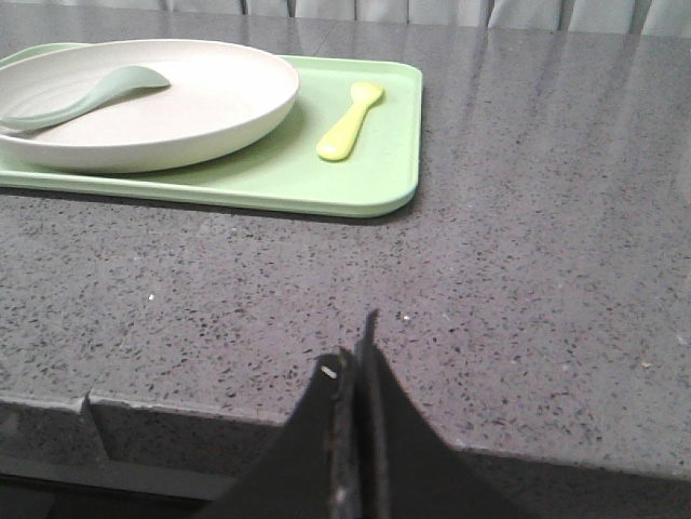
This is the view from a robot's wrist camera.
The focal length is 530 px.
(1) between the point at 488,498 and the point at 431,335 which is further from camera
Solution: the point at 431,335
(2) For the point at 393,321 and the point at 665,268, whose distance to the camera is larger?
Solution: the point at 665,268
(3) Taking the point at 511,226 as the closer one, how much farther is the point at 511,129 in cm?
Solution: 11.5 centimetres
(4) Depth estimate for the point at 32,181, please. I need it in cm.
Solution: 30.7 centimetres
(5) Using depth, how far is the point at 431,335 from the point at 511,226 in cm?
Solution: 10.4 centimetres
